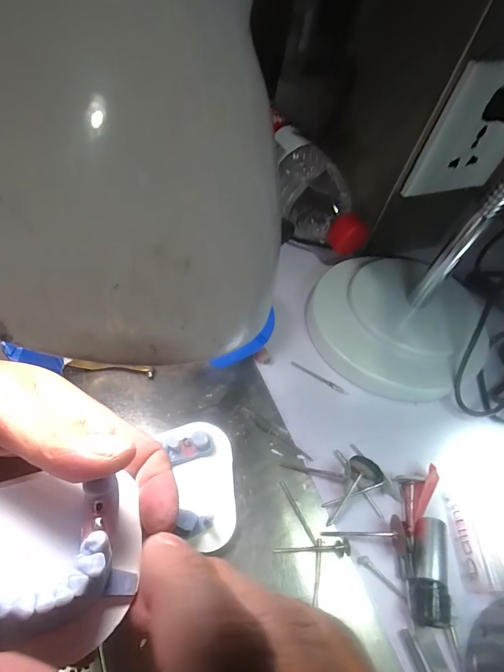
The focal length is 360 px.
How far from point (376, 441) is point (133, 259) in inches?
9.77

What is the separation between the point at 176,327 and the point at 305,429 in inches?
7.92

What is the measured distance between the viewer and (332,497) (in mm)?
233

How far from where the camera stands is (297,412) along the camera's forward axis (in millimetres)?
273

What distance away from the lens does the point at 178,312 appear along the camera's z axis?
0.085m

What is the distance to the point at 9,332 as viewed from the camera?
7.3 cm

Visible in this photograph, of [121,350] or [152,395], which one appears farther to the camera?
[152,395]

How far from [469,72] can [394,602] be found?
0.339 meters

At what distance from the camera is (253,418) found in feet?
0.850

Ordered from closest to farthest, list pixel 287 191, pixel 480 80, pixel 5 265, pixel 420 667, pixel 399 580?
1. pixel 5 265
2. pixel 420 667
3. pixel 399 580
4. pixel 480 80
5. pixel 287 191

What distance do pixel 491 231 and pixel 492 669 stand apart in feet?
1.438

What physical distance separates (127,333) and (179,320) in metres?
0.013

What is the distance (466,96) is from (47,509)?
36.4 centimetres

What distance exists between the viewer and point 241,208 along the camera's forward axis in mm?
123

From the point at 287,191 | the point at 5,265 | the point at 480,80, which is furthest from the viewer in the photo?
the point at 287,191

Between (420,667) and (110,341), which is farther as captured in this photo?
(420,667)

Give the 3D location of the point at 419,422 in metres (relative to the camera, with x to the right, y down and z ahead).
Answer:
(0.125, 0.073, 0.290)

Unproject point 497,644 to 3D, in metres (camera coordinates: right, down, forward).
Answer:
(0.126, 0.162, 0.177)

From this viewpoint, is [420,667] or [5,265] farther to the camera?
[420,667]

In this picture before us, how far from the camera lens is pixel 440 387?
0.301 meters

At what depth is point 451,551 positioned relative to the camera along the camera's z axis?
22.6 cm

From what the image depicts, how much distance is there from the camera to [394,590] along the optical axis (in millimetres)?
202

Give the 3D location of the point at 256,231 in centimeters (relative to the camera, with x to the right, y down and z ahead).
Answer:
(0.0, -3.1, 13.3)
